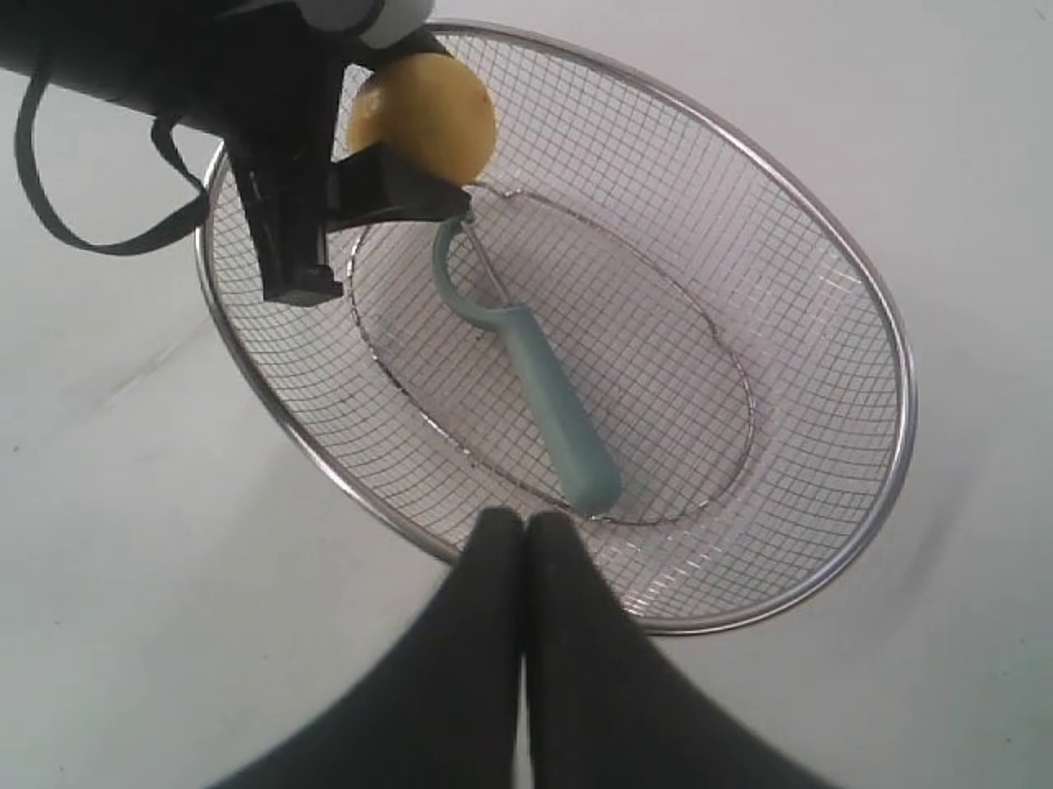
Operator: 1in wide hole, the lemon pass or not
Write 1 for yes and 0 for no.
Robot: 0
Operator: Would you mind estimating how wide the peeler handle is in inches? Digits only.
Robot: 0.9
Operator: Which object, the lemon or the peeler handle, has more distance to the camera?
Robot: peeler handle
